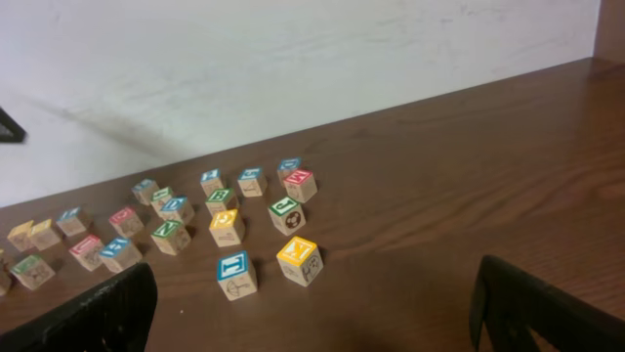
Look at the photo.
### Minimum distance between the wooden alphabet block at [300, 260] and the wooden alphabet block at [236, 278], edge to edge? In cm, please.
approx. 2.4 cm

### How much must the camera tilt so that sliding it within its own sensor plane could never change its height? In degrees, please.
approx. 59°

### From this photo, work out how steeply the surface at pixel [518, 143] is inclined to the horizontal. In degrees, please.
approx. 0°

